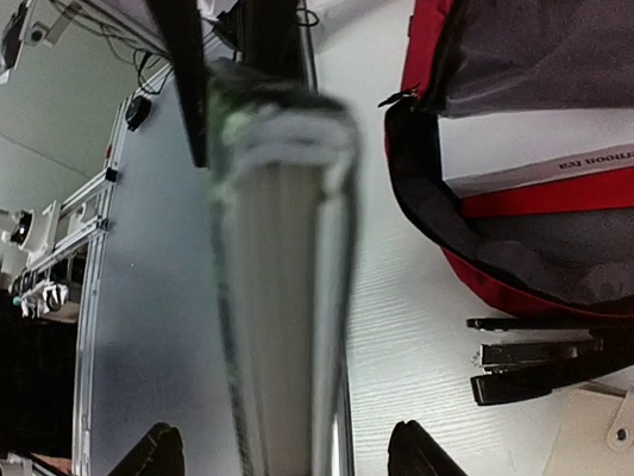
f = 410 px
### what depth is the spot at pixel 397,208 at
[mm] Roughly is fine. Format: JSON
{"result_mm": 414}

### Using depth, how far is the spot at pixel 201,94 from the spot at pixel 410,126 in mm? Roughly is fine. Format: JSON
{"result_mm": 282}

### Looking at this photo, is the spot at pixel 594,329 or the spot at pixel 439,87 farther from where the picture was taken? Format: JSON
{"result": "spot at pixel 439,87"}

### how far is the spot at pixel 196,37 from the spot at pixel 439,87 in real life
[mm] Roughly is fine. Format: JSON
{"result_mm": 262}

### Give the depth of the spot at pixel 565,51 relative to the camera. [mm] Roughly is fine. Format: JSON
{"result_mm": 249}

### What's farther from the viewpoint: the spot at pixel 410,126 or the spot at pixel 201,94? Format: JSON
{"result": "spot at pixel 410,126"}

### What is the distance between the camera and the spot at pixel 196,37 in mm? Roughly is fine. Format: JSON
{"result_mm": 97}

